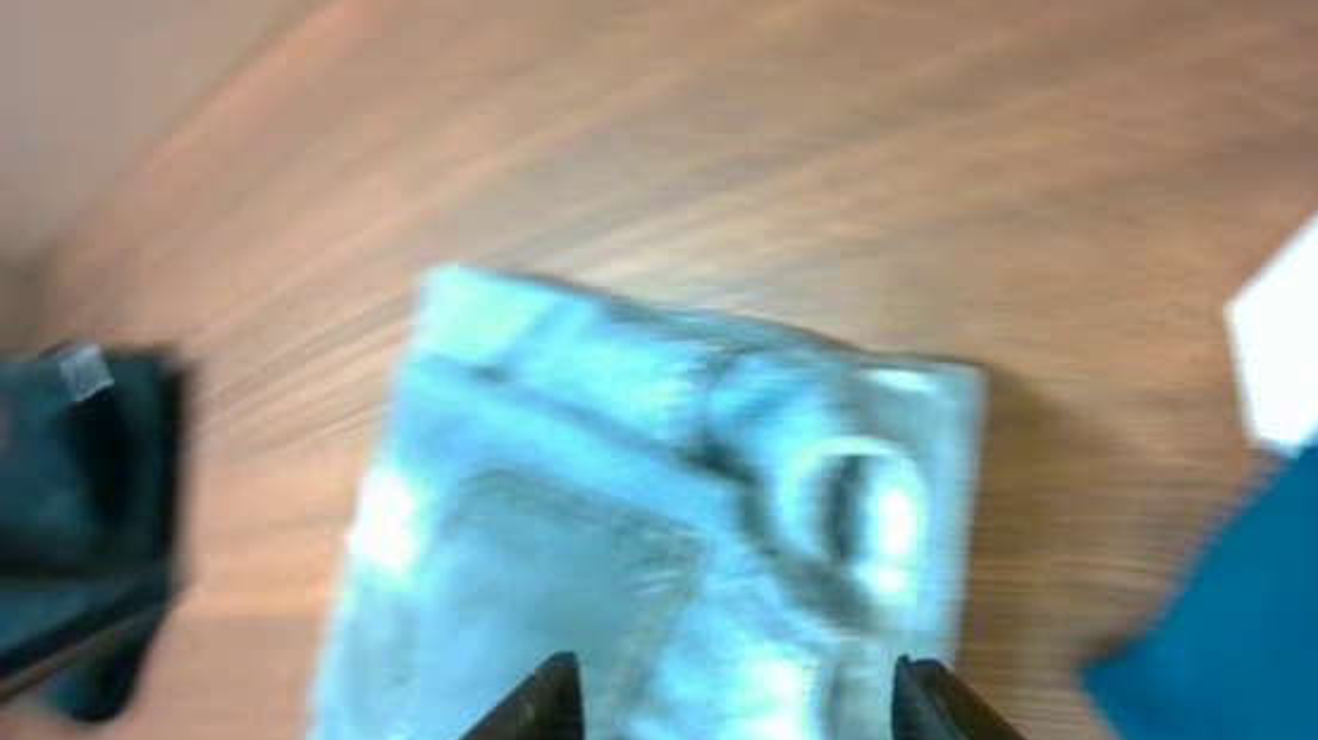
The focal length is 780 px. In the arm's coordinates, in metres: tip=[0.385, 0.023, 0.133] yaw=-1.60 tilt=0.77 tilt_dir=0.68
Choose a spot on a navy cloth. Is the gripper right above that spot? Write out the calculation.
Navy cloth: pixel (1314, 700)
Spot straight below the gripper: (1035, 592)
Error right in the picture ≈ 0.061 m
Error up in the picture ≈ -0.014 m
Picture right, in the arm's axes = (cos(yaw), sin(yaw)) = (cos(-1.60), sin(-1.60)) = (-0.029, -1.000)
Picture up, in the arm's axes = (-sin(yaw), cos(yaw)) = (1.000, -0.029)
Move = error right × picture right + error up × picture up = 0.061 × (-0.029, -1.000) + (-0.014) × (1.000, -0.029) = (-0.016, -0.061) m
Target = tip + move = (0.385, 0.023) + (-0.016, -0.061) = (0.369, -0.038) m
Length of the move = √((-0.016)² + (-0.061)²) = 0.063 m
Lined up (within 0.02 m)? 0.063 ≥ 0.02, so no
